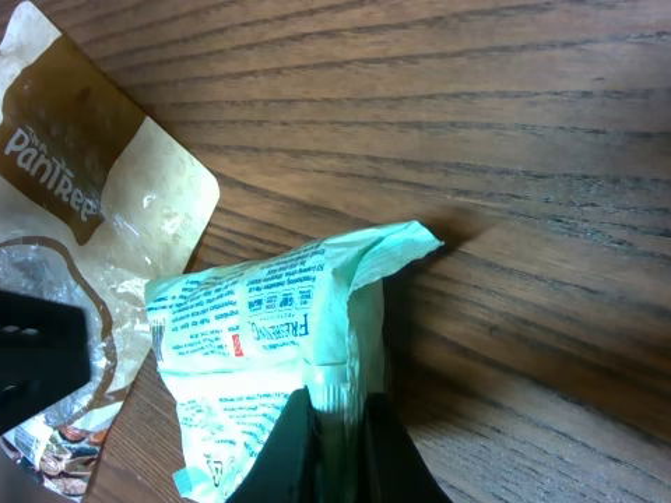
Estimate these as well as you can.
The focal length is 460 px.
Q1. Which one is closer to the lens, the surface at (x=38, y=354) or the surface at (x=513, y=403), in this image?
A1. surface at (x=513, y=403)

Q2. Please tell me whether the surface at (x=373, y=372) or the surface at (x=77, y=443) is farther from the camera.
A2. surface at (x=77, y=443)

Q3. Checking: how far is the surface at (x=42, y=45) from my camera right now in millimetres? Number only.
A3. 202

Q4. How far back from the lens is the surface at (x=102, y=144) in millimetres? Number only.
A4. 179

Q5. Quick one: depth of the surface at (x=526, y=211) in millimetres? Number only.
A5. 95

Q6. Calculate the distance from the surface at (x=513, y=403) to the surface at (x=102, y=144). In millimetres, please. Number only.
A6. 170

Q7. How far off is the surface at (x=77, y=443) from the surface at (x=526, y=211) in millimetres? Number only.
A7. 241

